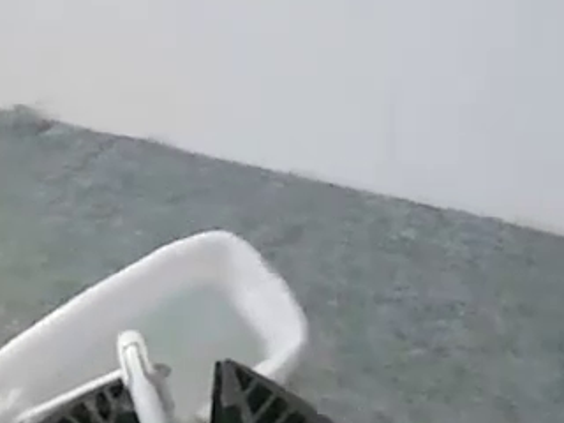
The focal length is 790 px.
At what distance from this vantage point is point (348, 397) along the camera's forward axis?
0.368 m

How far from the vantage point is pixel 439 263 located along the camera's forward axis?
0.444 meters

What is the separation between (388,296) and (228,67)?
18.2 centimetres

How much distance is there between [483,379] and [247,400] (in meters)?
0.282

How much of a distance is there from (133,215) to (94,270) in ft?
0.174

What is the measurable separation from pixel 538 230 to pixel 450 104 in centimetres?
9.2

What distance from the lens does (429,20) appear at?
440 mm

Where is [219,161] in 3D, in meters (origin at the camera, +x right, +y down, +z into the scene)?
(-0.043, -0.034, 0.542)

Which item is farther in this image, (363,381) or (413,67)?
(413,67)

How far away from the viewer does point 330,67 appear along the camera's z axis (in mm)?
477

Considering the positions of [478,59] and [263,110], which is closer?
[478,59]

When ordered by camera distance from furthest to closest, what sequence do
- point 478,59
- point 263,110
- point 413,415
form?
1. point 263,110
2. point 478,59
3. point 413,415

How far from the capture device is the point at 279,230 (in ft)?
1.558

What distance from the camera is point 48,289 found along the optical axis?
0.443m

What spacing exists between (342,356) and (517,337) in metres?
0.087

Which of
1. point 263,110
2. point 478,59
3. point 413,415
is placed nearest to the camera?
point 413,415

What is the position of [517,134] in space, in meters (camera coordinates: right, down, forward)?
(0.134, -0.044, 0.460)

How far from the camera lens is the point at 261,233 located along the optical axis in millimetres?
475

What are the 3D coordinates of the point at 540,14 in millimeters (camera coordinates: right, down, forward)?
(133, -101, 418)

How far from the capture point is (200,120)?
0.535 m

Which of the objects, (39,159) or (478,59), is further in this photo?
(39,159)

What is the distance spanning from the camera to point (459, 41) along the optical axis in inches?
17.36
